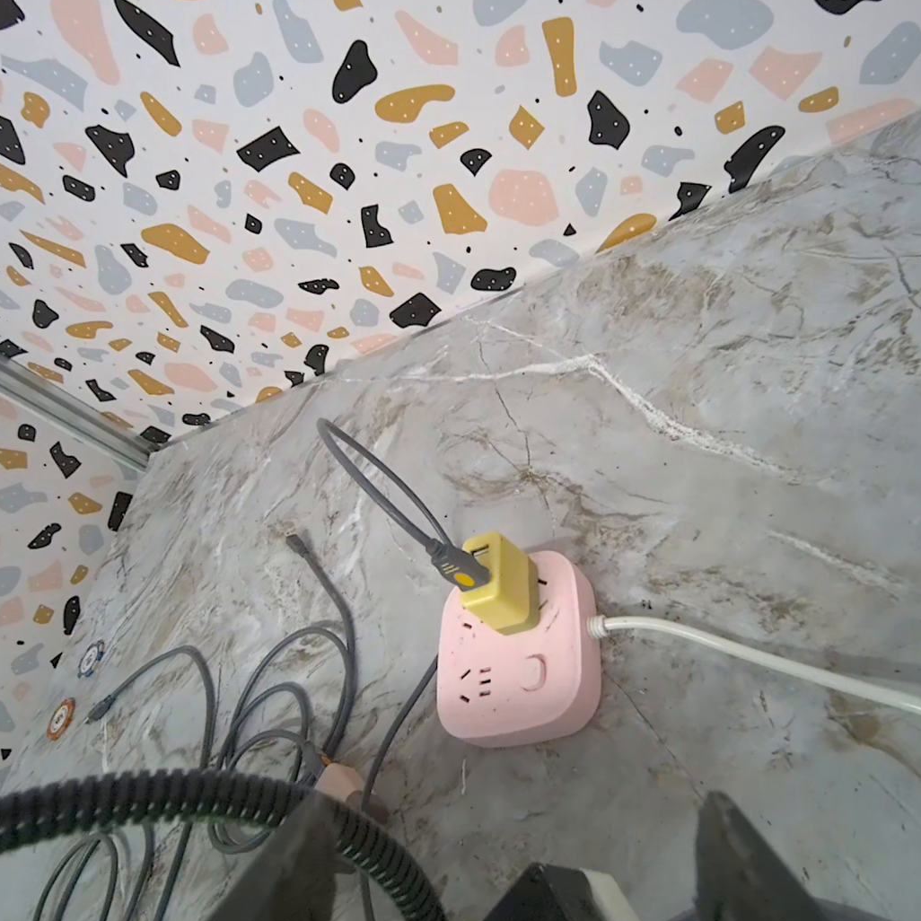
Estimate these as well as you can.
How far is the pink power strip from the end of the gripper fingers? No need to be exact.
24 cm.
